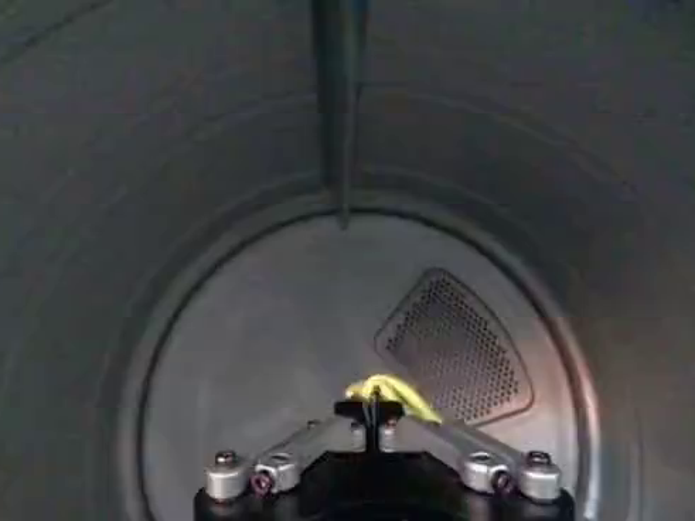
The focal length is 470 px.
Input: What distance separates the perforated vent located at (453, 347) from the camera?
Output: approx. 68.1 centimetres
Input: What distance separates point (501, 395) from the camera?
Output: approx. 66.0 centimetres
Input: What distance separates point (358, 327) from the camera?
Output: approx. 69.3 centimetres
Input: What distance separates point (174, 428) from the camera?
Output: approx. 65.1 centimetres
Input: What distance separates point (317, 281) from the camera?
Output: approx. 68.4 centimetres
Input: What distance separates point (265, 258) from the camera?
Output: approx. 66.7 centimetres
